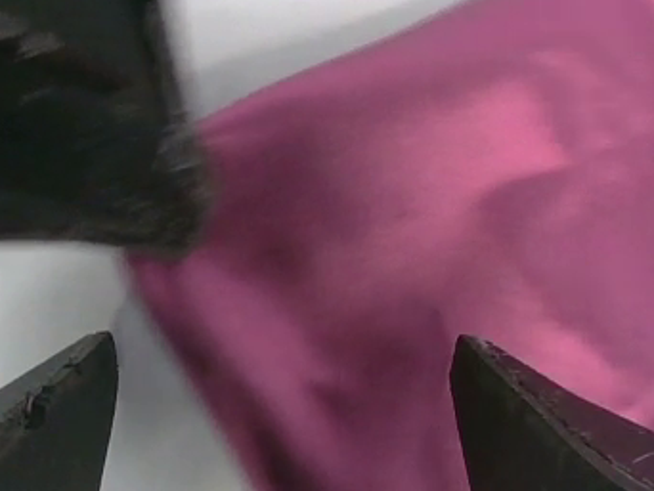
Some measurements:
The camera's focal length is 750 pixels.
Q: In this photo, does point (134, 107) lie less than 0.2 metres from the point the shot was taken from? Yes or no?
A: yes
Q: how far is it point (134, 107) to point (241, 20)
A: 0.061 metres
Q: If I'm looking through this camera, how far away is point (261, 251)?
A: 0.163 metres
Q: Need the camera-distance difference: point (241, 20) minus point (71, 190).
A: 0.056 metres
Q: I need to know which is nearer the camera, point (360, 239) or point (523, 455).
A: point (523, 455)
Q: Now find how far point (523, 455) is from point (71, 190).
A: 0.076 metres
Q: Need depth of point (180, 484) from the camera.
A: 0.154 metres
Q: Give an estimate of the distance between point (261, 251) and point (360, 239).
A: 0.023 metres
